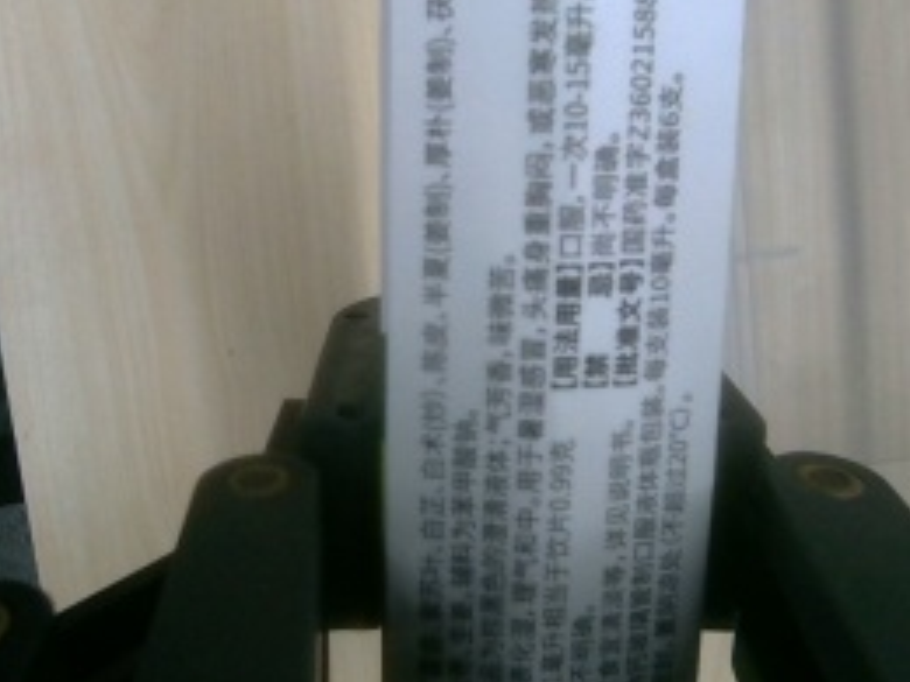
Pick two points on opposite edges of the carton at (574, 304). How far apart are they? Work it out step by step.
True size ≈ 3.2 cm
Endpoints: (382, 301), (725, 307)
Size in pixels = √((725 - 382)² + (307 - 301)²) = 343 px
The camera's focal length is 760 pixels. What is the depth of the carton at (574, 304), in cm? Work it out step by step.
Depth = focal length × true size / size in pixels = 760 × 3.2 / 343 = 7.1 cm
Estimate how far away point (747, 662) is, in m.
0.075
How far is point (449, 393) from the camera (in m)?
0.070
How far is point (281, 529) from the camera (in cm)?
6.6
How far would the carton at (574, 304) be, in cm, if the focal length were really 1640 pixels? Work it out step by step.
Depth = focal length × true size / size in pixels = 1640 × 3.2 / 343 = 15.3 cm
